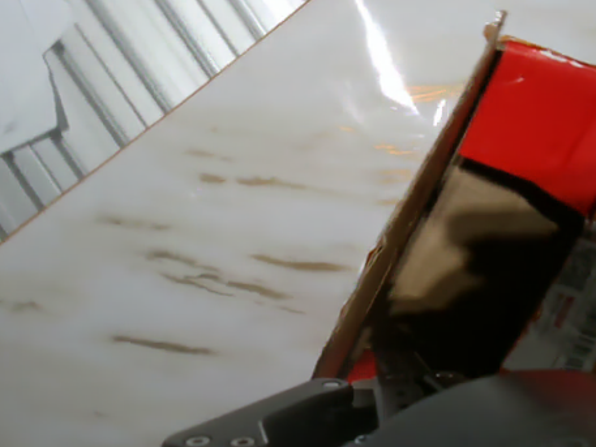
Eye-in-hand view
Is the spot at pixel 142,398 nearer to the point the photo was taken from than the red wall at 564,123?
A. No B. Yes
A.
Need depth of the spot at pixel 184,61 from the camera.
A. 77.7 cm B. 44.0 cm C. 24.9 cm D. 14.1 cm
B.
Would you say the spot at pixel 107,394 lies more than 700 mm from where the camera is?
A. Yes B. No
B.
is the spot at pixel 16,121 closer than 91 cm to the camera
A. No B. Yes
B.
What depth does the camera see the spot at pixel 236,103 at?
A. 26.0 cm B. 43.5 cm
B.
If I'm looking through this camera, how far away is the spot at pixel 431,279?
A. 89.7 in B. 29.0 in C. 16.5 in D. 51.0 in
C.
